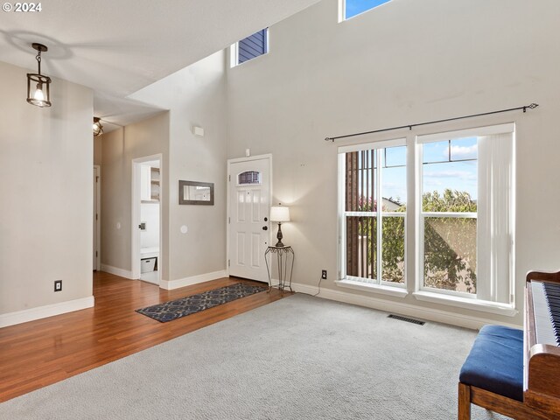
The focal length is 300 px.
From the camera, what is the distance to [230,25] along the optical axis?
8.24 ft

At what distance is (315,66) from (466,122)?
2186 mm

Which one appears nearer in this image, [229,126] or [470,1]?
[470,1]

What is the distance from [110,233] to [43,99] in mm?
3485

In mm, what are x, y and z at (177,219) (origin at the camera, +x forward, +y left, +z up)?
(4844, 1639, -146)

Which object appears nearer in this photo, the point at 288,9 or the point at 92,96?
the point at 288,9

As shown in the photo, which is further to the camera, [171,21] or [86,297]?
[86,297]

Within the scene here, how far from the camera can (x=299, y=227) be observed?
4.58m

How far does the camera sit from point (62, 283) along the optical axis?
11.9 feet

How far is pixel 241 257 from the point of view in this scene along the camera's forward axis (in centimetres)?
539

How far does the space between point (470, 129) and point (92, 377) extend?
4.05 metres

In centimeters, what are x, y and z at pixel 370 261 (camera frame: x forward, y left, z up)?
(401, -120, -68)

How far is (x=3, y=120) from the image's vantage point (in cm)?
320

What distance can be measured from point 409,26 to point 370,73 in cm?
63

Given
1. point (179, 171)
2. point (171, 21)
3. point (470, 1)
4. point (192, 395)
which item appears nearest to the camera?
point (192, 395)

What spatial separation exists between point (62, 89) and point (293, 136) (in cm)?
298

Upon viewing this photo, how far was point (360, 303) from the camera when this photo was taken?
3.94 meters

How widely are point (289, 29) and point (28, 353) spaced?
5066 mm

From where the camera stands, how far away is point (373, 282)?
13.0 feet

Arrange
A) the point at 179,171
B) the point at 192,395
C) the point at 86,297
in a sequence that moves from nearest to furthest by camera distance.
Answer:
1. the point at 192,395
2. the point at 86,297
3. the point at 179,171

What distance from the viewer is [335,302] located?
407 cm

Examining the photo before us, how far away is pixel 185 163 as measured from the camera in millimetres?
4973

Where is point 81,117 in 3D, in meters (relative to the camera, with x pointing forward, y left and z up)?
(3.80, 2.48, 1.15)
